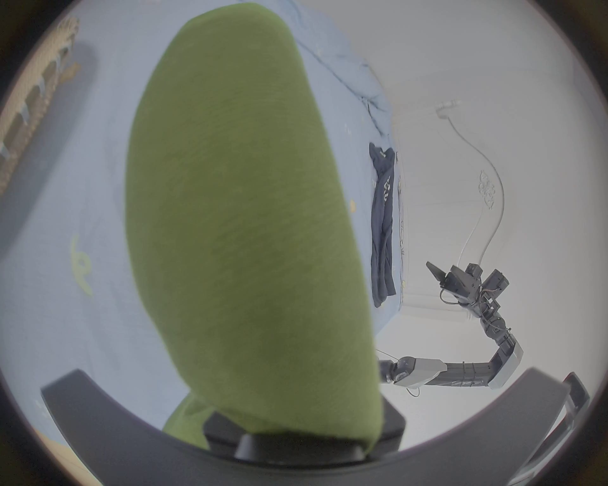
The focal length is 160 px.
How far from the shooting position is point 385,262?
571mm

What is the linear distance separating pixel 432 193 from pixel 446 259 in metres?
0.402

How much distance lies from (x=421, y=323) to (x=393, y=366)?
18.57 inches

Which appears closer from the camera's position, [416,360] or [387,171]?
[416,360]

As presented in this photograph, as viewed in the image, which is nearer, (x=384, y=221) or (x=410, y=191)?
(x=384, y=221)

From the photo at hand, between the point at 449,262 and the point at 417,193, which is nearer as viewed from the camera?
the point at 449,262

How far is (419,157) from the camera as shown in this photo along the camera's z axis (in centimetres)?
86.9

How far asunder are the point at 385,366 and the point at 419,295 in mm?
581

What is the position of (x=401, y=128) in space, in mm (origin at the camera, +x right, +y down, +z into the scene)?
(732, -862, 955)

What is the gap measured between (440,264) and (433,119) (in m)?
1.002

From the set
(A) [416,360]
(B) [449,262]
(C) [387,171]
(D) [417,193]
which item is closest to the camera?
(A) [416,360]

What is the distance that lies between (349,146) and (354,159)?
0.042m

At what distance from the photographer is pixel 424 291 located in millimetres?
799

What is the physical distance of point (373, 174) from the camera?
57.1cm

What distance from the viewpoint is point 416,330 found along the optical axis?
0.687 m

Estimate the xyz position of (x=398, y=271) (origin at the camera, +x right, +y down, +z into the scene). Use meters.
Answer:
(0.533, 0.159, 0.833)

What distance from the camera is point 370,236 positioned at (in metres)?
0.516

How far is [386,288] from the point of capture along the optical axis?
1.829ft

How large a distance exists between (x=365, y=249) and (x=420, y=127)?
112.5 cm

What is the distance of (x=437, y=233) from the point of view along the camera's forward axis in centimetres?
77.6

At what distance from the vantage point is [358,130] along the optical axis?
499 mm

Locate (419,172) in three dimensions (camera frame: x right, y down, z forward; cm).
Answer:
(74.5, -45.7, 87.0)

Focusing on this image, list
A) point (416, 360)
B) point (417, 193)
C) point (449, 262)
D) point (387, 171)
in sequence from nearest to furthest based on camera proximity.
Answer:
point (416, 360), point (387, 171), point (449, 262), point (417, 193)
